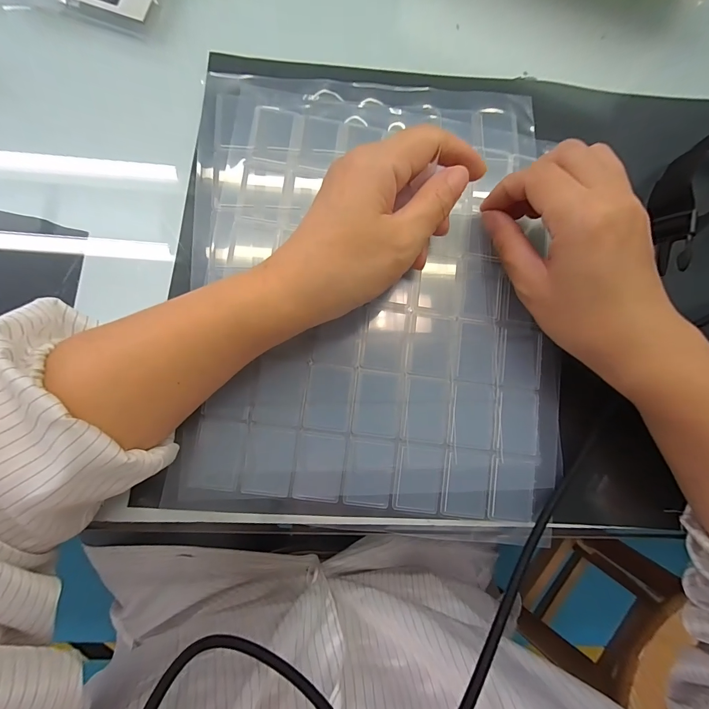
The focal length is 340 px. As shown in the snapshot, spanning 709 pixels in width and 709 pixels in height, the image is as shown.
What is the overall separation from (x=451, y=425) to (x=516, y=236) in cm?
12.4

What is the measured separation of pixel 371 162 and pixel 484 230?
0.11 meters

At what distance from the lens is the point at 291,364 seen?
21.3cm

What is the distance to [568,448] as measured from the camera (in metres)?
0.22

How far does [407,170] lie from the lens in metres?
0.17

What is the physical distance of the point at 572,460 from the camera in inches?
8.78

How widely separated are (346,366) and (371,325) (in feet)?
0.10

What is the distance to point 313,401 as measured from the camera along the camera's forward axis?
0.700 ft

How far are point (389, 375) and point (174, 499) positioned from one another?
0.485ft

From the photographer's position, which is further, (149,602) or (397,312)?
(149,602)

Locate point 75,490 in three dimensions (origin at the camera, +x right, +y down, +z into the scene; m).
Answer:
(-0.118, 0.057, 0.145)

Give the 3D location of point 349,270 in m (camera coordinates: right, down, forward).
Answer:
(-0.002, -0.040, 0.162)

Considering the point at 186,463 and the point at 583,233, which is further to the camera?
the point at 186,463

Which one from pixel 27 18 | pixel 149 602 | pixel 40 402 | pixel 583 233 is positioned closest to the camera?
pixel 40 402

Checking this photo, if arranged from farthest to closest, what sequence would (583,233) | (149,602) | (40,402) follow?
(149,602) > (583,233) > (40,402)

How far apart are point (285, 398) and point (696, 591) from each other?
11.76 inches

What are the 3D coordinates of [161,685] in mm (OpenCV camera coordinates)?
(-86, 147, 152)

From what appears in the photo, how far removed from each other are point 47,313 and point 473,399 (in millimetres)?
240

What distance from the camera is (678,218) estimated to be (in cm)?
23.0

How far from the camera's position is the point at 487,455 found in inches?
8.61

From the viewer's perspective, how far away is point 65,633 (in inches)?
14.02

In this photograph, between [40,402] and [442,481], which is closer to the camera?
[40,402]

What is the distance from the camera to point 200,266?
22.0 centimetres
